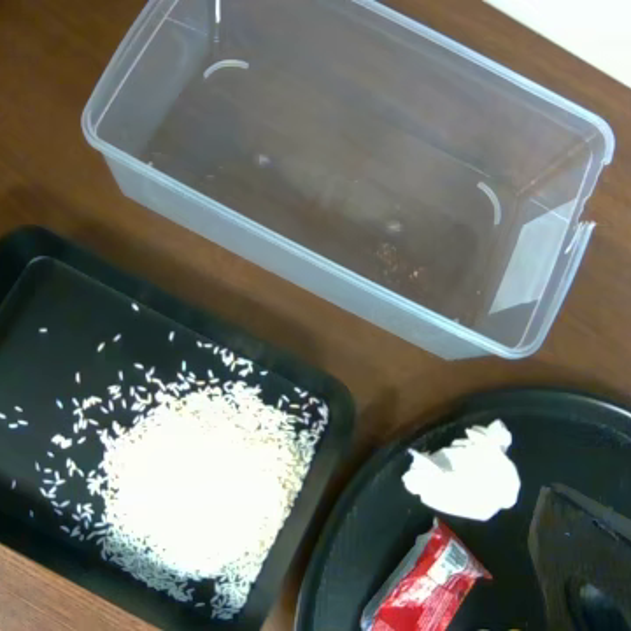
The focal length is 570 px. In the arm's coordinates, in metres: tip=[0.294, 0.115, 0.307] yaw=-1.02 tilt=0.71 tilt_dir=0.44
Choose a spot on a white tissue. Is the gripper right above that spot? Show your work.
White tissue: pixel (463, 479)
Spot straight below the gripper: (215, 473)
Gap right in the picture ≈ 0.165 m
Gap up in the picture ≈ -0.001 m
Picture right, in the arm's axes = (cos(yaw), sin(yaw)) = (cos(-1.02), sin(-1.02)) = (0.523, -0.852)
Picture up, in the arm's axes = (-sin(yaw), cos(yaw)) = (0.852, 0.523)
Move = gap right × picture right + gap up × picture up = 0.165 × (0.523, -0.852) + (-0.001) × (0.852, 0.523) = (0.085, -0.141) m
Target = tip + move = (0.294, 0.115) + (0.085, -0.141) = (0.379, -0.026) m
Length of the move = √(0.085² + (-0.141)²) = 0.165 m
Lined up (within 0.02 m)? 0.165 ≥ 0.02, so no
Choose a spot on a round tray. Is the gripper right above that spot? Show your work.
Round tray: pixel (588, 446)
Spot straight below the gripper: (215, 473)
Gap right in the picture ≈ 0.283 m
Gap up in the picture ≈ 0.022 m
Picture right, in the arm's axes = (cos(yaw), sin(yaw)) = (cos(-1.02), sin(-1.02)) = (0.523, -0.852)
Picture up, in the arm's axes = (-sin(yaw), cos(yaw)) = (0.852, 0.523)
Move = gap right × picture right + gap up × picture up = 0.283 × (0.523, -0.852) + 0.022 × (0.852, 0.523) = (0.167, -0.230) m
Target = tip + move = (0.294, 0.115) + (0.167, -0.230) = (0.461, -0.115) m
Length of the move = √(0.167² + (-0.230)²) = 0.284 m
Lined up (within 0.02 m)? 0.284 ≥ 0.02, so no
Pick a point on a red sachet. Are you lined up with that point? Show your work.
Red sachet: pixel (418, 602)
Spot straight below the gripper: (215, 473)
Gap right in the picture ≈ 0.138 m
Gap up in the picture ≈ -0.083 m
Picture right, in the arm's axes = (cos(yaw), sin(yaw)) = (cos(-1.02), sin(-1.02)) = (0.523, -0.852)
Picture up, in the arm's axes = (-sin(yaw), cos(yaw)) = (0.852, 0.523)
Move = gap right × picture right + gap up × picture up = 0.138 × (0.523, -0.852) + (-0.083) × (0.852, 0.523) = (0.001, -0.161) m
Target = tip + move = (0.294, 0.115) + (0.001, -0.161) = (0.295, -0.046) m
Length of the move = √(0.001² + (-0.161)²) = 0.161 m
Lined up (within 0.02 m)? 0.161 ≥ 0.02, so no
